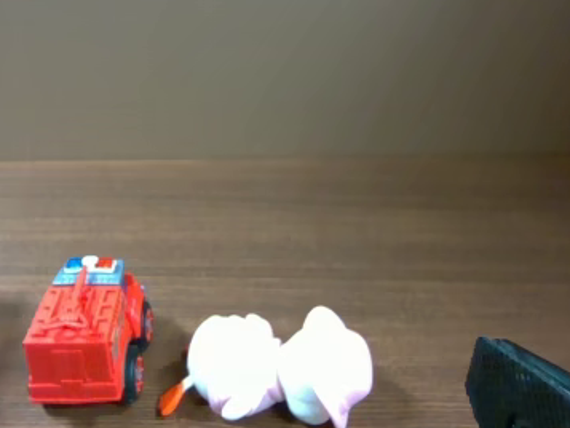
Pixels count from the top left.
Prompt: Viewed from the camera, which direction does the white-pink plush toy @ (280, 366) move if it trades places with the red toy fire truck @ (87, 336): right or left?
[A] right
[B] left
Response: B

Prompt: Sweeping left in the camera image, does the gripper travel away from or toward the red toy fire truck @ (87, 336)?
[A] toward
[B] away from
Response: A

